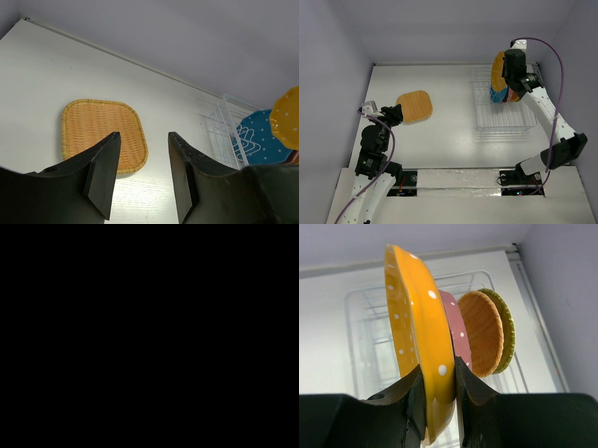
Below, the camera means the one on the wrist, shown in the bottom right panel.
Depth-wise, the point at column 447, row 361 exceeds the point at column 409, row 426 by 0.049 m.
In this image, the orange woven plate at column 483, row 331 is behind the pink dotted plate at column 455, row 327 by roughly 0.093 m.
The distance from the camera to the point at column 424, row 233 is 0.483 m.
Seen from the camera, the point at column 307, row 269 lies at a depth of 0.493 m.
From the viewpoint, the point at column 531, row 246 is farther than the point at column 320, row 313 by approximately 0.090 m.
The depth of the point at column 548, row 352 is 0.504 m.
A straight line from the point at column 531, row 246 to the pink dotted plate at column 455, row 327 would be 0.443 m long.
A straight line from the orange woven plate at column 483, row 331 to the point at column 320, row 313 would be 0.404 m long.
